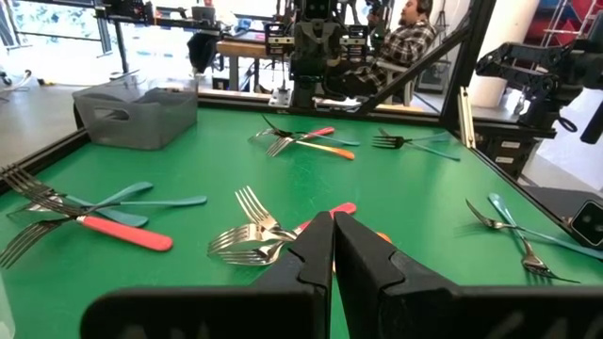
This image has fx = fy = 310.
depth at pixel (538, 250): 36cm
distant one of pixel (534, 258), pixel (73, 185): pixel (73, 185)
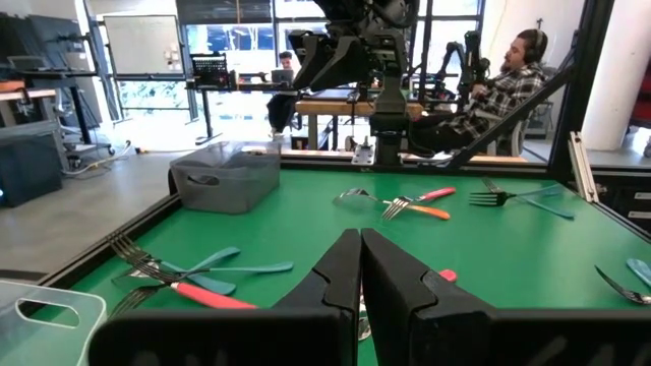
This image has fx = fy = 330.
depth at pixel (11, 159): 271cm
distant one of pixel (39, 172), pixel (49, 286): pixel (39, 172)
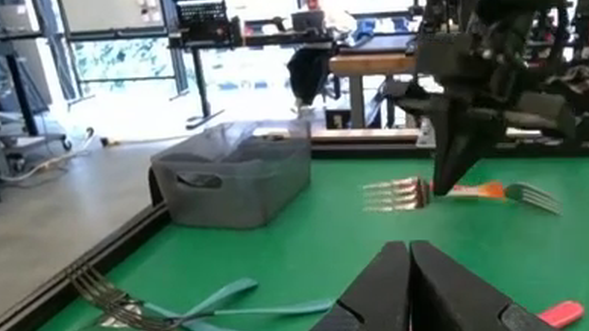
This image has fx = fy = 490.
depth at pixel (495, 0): 38cm
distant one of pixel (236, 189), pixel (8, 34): pixel (8, 34)
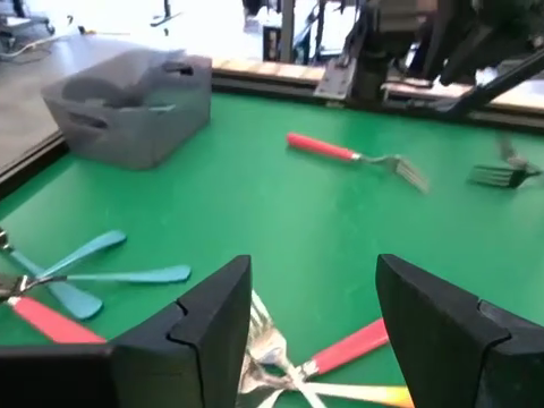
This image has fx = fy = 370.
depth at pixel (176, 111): 47cm
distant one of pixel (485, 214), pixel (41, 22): pixel (41, 22)
